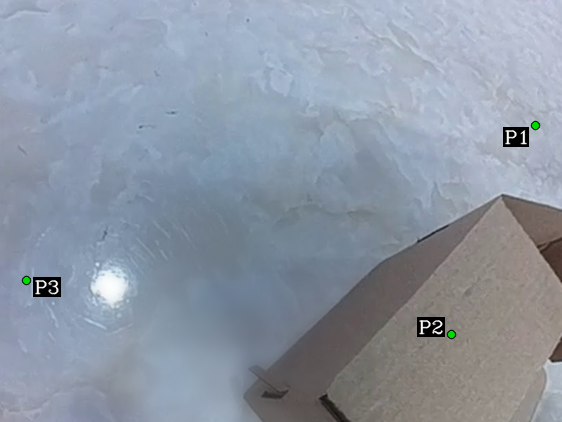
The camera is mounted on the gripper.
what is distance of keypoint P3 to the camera 0.198 meters or so.
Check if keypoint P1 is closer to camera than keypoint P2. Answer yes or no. No.
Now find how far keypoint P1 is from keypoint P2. Best guess: 0.285 meters.
